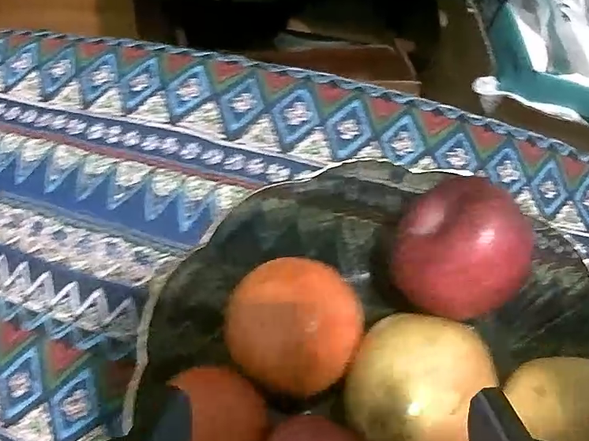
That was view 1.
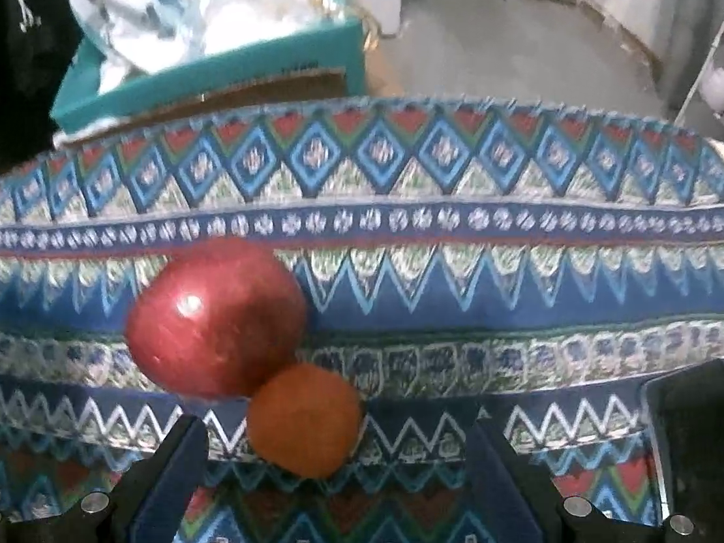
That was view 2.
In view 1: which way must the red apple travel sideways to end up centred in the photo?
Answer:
left
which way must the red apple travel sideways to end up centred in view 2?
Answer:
right
